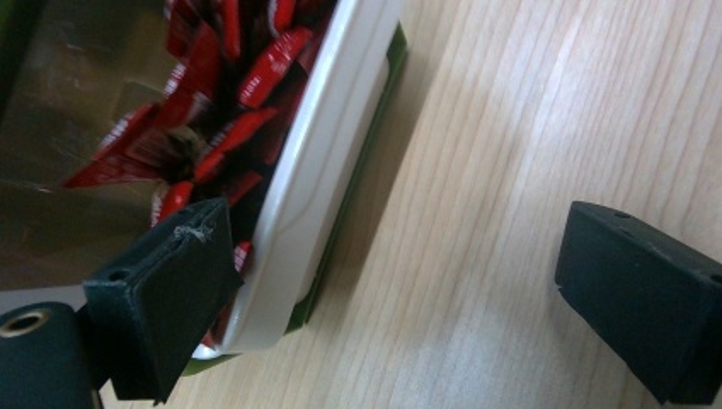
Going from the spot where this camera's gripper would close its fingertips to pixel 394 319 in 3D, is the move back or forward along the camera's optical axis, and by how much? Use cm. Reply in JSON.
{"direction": "forward", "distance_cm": 2.9}

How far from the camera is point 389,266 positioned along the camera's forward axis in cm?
15.1

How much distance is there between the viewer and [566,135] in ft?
0.383

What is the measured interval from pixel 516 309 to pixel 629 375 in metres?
0.031

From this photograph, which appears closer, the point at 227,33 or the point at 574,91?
the point at 227,33

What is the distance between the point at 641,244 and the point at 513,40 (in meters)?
0.098

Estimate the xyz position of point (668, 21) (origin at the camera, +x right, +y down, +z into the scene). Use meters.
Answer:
(0.088, -0.053, 0.106)

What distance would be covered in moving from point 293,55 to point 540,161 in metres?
0.084

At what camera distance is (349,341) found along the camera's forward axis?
15.4cm

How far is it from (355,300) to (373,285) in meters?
0.012

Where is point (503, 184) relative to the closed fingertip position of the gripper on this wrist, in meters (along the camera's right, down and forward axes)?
(0.039, -0.014, 0.014)

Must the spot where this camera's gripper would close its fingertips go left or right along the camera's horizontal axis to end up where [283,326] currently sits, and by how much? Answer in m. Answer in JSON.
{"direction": "left", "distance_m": 0.034}

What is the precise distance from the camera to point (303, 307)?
0.169 m

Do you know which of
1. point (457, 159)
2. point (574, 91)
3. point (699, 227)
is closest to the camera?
point (699, 227)

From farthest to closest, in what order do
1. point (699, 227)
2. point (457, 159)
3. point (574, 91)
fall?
point (457, 159) → point (574, 91) → point (699, 227)

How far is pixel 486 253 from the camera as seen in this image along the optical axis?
125 mm

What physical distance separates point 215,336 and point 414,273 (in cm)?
7.4

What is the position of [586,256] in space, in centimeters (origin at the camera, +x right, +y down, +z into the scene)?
(5.1, 1.2, 8.3)

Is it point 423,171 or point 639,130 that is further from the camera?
point 423,171

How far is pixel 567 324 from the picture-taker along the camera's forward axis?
4.10 inches

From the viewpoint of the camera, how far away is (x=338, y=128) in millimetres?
109

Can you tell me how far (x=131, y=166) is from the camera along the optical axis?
0.097 metres

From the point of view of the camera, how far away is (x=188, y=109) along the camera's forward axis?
0.098 m

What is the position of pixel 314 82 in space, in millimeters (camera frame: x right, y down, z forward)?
(-13, -34, 102)

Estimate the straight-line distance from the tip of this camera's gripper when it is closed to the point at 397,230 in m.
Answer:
0.040

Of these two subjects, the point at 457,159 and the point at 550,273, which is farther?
the point at 457,159
